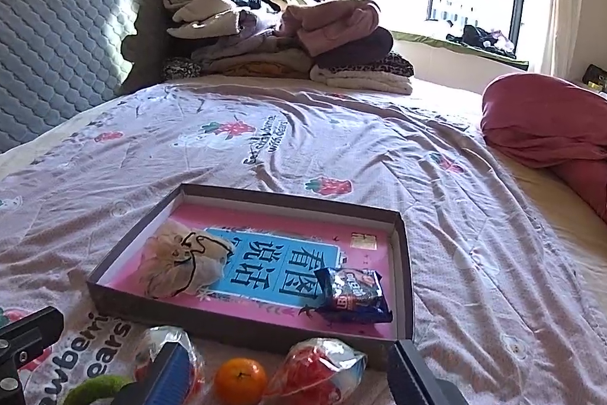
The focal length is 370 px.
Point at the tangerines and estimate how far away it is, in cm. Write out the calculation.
Position in the image: (240, 382)
Endpoints: (214, 377), (266, 390)
Size in pixels = √((266 - 214)² + (390 - 377)²) = 54 px
Real size ≈ 3.8 cm
Depth = focal length × real size / size in pixels = 370 × 3.8 / 54 = 26.0 cm
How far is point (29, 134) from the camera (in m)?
0.729
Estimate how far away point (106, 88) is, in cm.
100.3
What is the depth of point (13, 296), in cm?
31.6
